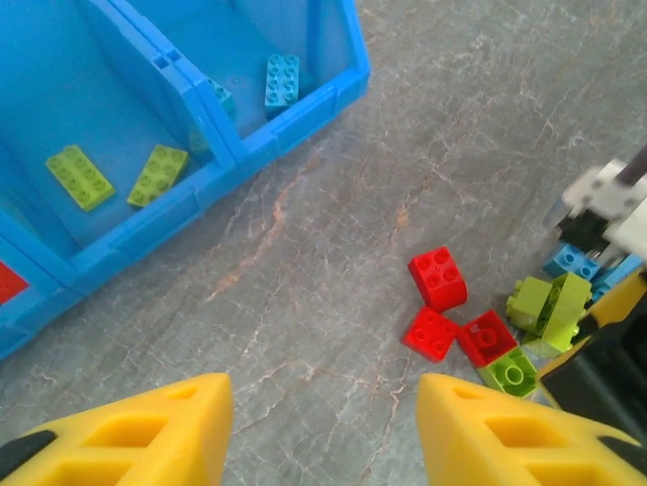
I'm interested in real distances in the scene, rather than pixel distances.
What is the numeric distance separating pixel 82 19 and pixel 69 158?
130mm

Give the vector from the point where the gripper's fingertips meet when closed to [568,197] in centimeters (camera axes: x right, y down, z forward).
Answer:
(12.0, -5.7, 9.8)

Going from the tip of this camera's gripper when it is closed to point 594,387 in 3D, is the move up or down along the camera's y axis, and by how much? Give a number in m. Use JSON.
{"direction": "down", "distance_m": 0.034}

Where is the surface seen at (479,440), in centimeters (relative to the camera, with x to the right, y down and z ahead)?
(2.5, 3.1, 6.2)

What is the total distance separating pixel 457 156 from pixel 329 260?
16.9cm

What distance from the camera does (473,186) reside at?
378mm

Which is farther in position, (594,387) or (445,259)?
(445,259)

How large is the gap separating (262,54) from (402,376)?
1.165 feet

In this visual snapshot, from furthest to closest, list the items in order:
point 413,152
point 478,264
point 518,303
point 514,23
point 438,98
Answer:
point 514,23, point 438,98, point 413,152, point 478,264, point 518,303

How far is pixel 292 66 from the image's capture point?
0.400 meters

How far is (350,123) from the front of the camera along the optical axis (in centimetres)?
40.3

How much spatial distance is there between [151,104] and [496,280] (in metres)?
0.354

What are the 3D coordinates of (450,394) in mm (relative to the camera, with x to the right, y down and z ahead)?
(26, 30, 78)

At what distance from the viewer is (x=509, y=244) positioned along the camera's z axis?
1.170 feet

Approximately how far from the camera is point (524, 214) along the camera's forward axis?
369 mm

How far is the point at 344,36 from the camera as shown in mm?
342

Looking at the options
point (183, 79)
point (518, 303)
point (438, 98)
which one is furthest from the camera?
point (438, 98)

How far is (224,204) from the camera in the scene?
364mm

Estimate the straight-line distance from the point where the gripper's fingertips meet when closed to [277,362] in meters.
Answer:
0.229

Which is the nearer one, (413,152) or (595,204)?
(595,204)

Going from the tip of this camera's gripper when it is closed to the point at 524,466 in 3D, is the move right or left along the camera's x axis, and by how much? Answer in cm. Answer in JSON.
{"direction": "right", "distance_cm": 2.8}

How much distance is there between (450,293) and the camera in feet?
1.042

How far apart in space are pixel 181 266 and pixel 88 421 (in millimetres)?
285

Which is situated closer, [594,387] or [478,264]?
[594,387]

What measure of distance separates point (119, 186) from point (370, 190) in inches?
9.13

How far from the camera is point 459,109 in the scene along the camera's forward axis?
41.3cm

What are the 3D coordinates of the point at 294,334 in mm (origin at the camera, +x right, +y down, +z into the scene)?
(-19, 73, 321)
